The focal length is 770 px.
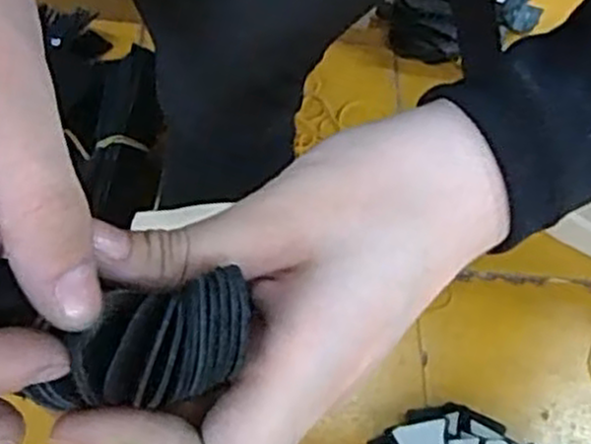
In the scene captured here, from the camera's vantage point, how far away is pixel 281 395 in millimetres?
169

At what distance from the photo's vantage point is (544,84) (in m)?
0.212

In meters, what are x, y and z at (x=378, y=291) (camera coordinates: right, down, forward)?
(0.019, 0.017, 0.183)

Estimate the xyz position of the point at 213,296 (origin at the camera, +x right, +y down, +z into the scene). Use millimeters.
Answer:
(-18, 16, 167)

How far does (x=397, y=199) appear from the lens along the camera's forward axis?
7.56 inches

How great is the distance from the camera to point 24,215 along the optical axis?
0.150 meters

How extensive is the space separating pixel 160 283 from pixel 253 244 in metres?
0.025

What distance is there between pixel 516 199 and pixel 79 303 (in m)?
0.117

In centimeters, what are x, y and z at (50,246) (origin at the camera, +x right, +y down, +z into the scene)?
(-5.0, 0.5, 15.2)

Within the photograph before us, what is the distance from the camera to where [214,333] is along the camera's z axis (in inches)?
6.61

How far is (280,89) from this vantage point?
1.133 feet

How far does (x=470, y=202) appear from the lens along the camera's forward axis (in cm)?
20.2

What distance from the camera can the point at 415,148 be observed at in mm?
201

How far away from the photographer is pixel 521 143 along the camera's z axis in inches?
8.11
